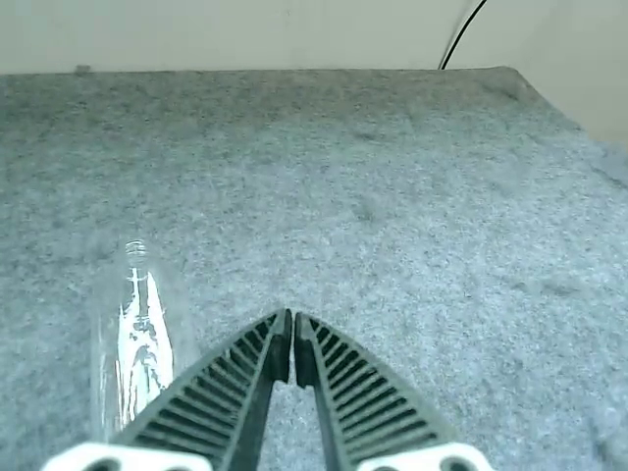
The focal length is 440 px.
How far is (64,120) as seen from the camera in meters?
0.332

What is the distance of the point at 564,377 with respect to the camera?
0.236 meters

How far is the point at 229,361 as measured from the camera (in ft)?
0.337

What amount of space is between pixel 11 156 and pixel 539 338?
35.1cm

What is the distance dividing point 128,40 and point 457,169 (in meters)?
0.304

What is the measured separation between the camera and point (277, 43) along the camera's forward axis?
43.4 centimetres

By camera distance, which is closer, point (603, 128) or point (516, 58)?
point (516, 58)

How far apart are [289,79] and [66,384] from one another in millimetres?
333

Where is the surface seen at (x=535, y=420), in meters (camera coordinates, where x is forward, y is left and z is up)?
(0.216, -0.102, -0.090)

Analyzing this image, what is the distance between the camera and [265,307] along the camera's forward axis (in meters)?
0.239

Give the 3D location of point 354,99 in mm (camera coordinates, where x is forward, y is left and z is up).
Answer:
(429, -29, 133)

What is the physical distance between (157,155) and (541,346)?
27.8 cm

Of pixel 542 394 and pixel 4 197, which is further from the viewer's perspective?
pixel 4 197

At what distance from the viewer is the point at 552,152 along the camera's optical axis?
0.415 m

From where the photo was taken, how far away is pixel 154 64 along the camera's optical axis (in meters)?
0.407

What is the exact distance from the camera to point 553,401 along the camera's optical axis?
224mm

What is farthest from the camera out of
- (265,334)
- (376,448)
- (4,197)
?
(4,197)

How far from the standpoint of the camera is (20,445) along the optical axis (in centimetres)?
17.3

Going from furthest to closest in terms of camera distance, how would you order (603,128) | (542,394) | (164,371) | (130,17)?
(603,128) > (130,17) > (542,394) > (164,371)

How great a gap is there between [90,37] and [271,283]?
0.926 feet

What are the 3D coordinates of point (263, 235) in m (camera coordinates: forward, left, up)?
(0.277, 0.039, 0.000)

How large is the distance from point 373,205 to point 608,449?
0.630ft

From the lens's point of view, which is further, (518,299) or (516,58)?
(516,58)
